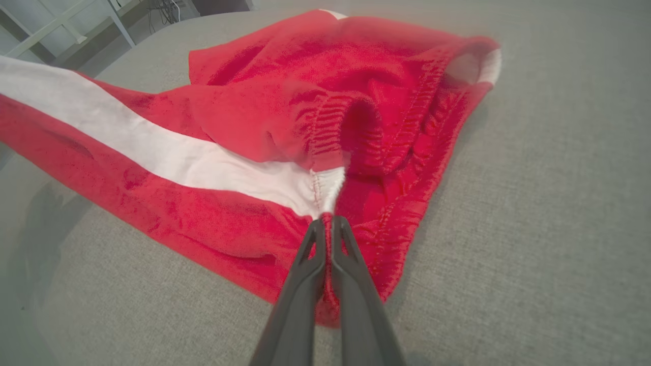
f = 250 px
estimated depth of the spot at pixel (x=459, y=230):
12.6 centimetres.
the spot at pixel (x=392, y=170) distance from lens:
14.4 centimetres.
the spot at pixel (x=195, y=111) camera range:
18.8 centimetres.
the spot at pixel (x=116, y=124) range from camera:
17.7 centimetres.
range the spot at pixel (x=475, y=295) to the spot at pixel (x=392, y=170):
7.4 centimetres.
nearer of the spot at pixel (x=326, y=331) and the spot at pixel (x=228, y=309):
The spot at pixel (x=326, y=331).
